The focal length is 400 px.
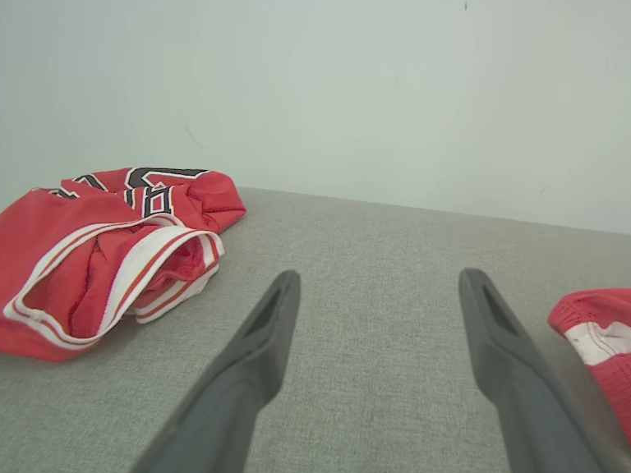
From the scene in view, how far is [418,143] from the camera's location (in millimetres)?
630

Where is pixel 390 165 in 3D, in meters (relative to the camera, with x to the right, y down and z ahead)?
(0.124, -0.117, 0.653)

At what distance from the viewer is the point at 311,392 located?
23.1 centimetres

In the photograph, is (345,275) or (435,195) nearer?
(345,275)

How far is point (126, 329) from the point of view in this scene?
0.910 ft

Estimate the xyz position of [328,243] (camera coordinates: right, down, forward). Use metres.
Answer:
(0.013, 0.007, 0.381)

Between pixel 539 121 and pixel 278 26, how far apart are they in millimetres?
413

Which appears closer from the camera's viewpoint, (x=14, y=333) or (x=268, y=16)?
(x=14, y=333)

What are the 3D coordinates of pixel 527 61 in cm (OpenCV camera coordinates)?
(30.8, -25.7, 55.6)

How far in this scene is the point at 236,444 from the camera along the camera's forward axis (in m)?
0.07

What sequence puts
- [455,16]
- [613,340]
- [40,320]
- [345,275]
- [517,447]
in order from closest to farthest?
[517,447], [613,340], [40,320], [345,275], [455,16]

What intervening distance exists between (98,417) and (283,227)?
237 mm

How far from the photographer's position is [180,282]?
11.41 inches

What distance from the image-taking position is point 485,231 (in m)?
0.42

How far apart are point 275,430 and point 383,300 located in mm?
129

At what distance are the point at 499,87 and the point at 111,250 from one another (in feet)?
1.82

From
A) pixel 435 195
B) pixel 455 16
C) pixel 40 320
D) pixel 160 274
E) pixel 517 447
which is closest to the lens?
pixel 517 447

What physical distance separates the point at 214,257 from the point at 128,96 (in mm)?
508

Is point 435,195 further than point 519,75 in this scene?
Yes

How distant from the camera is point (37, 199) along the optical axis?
13.71 inches

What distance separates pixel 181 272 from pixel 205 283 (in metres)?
0.04

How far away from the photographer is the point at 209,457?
0.207 ft

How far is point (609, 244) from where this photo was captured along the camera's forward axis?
16.26 inches
